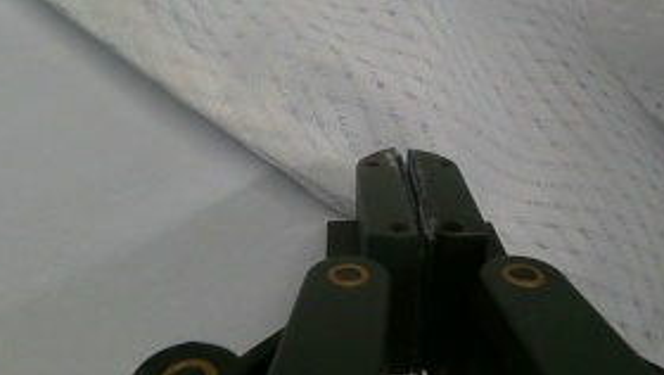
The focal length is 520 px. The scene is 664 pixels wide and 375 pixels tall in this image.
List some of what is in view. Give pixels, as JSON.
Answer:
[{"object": "cloth", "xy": [323, 34]}]

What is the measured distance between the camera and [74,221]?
124 millimetres

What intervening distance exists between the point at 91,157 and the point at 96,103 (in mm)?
16

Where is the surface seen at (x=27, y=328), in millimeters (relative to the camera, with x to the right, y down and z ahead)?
(-66, 31, 114)

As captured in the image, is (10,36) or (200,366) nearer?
(200,366)

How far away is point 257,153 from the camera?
0.101 metres

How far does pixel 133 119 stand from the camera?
137 mm

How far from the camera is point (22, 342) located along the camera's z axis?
112 millimetres

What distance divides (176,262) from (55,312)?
0.090 ft

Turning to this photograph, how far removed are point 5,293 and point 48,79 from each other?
0.055 metres

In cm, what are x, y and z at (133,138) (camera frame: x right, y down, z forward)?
(-5.1, -1.3, 13.5)

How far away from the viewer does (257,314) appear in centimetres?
10.7

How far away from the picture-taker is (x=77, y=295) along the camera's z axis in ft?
0.388

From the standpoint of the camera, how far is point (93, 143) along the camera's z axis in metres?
0.132

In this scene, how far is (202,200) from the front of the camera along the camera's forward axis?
0.418ft
